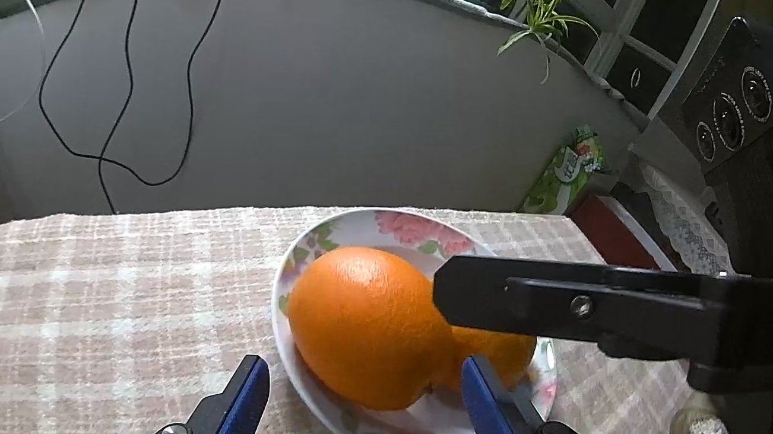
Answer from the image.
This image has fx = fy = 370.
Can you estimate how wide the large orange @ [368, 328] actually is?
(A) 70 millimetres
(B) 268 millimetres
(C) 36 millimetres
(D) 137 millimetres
(A) 70 millimetres
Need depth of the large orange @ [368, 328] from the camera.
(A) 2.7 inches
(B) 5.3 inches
(B) 5.3 inches
